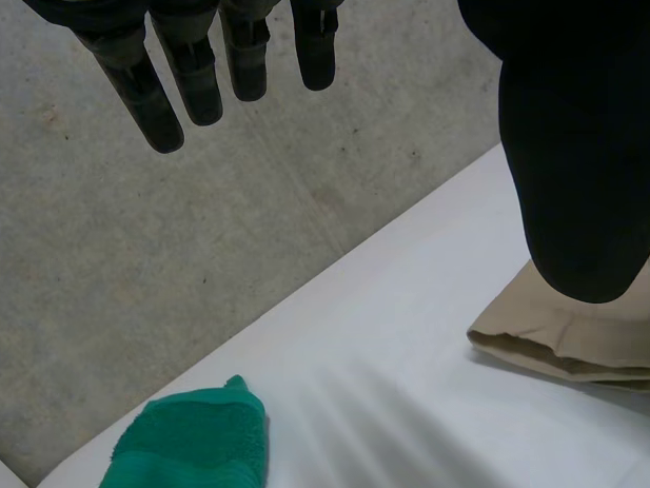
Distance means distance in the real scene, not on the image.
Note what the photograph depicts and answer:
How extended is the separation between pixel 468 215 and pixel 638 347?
13.69 inches

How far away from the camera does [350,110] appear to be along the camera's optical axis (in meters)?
0.699

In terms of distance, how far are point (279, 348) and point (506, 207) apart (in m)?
0.325

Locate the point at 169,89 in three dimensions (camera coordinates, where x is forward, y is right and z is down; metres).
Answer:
(0.606, -0.229, -0.228)

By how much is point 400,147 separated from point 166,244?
0.425 meters

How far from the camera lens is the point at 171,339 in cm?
63.6

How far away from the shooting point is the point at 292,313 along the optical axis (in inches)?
23.44

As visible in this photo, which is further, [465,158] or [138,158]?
[465,158]

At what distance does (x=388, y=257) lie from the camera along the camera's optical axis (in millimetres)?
575

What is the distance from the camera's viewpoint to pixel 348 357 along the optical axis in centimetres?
39.2

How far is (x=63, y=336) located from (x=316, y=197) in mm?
429

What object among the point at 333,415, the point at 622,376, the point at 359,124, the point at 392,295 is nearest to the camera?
the point at 622,376

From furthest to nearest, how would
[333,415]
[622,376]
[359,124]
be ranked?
1. [359,124]
2. [333,415]
3. [622,376]

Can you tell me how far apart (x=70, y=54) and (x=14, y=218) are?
0.779ft

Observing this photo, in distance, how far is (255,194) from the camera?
25.96 inches

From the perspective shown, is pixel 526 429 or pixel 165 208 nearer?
pixel 526 429

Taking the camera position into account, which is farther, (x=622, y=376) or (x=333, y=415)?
(x=333, y=415)

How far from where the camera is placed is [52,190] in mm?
571

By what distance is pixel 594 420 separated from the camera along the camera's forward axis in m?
0.206

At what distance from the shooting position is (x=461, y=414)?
256 mm

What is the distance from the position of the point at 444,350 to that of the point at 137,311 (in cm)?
47.7

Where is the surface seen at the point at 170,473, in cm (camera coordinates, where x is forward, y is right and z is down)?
(33.1, -12.5, 18.5)

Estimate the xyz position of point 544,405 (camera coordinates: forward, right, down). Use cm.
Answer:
(23.0, 12.3, 9.1)
